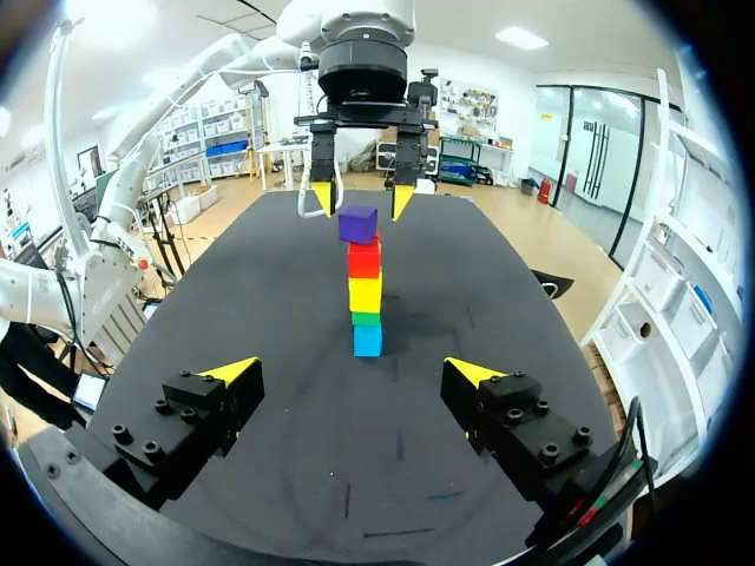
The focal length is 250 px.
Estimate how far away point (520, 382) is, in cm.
6.3
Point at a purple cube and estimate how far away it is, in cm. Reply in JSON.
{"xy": [358, 221], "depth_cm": 22.5}
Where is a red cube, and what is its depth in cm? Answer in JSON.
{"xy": [362, 256], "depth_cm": 23.2}
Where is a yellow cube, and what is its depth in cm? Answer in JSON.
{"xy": [366, 291], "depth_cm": 24.1}
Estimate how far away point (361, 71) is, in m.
0.129
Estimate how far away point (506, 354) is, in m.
0.269
